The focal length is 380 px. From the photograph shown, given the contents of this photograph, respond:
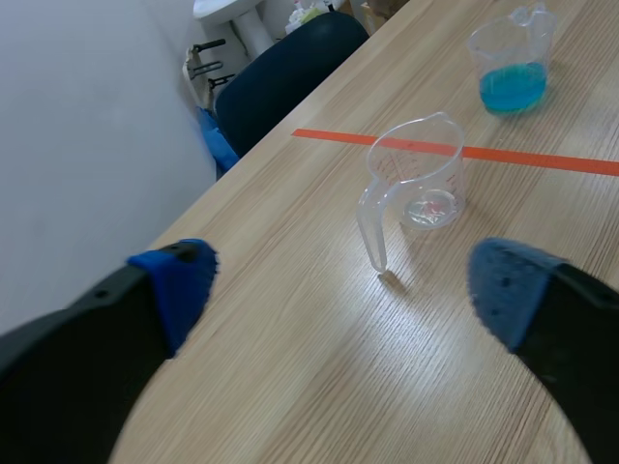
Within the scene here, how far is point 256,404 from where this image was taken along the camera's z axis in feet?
1.149

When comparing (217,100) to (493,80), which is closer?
(493,80)

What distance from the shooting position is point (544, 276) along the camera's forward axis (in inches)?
3.41

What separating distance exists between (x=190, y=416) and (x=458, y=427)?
24.9 cm

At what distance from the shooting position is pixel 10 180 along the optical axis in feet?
2.458

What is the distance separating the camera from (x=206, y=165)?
1977 millimetres

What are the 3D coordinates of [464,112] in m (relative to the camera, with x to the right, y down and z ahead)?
(0.207, -0.174, 0.515)

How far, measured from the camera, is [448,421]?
27.7 centimetres

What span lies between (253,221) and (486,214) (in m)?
0.306

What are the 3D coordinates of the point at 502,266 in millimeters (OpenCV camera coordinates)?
(51, 7, 101)

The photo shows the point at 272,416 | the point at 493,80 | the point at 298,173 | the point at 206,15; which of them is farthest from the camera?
the point at 206,15

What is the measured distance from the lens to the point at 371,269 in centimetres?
40.1

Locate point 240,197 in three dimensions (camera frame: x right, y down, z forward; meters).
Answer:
(-0.114, -0.067, 0.603)

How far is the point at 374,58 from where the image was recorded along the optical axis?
753mm

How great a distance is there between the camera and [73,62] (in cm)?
119.6

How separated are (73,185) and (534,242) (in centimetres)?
99.0

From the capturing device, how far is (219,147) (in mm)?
2121

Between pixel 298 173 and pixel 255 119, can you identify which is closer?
pixel 298 173

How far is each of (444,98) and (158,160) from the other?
119.9 cm

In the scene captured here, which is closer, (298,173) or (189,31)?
(298,173)

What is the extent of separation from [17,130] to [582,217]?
104.7cm

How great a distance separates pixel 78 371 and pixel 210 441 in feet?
1.043

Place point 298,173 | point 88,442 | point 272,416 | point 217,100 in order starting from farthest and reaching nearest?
point 217,100 → point 298,173 → point 272,416 → point 88,442
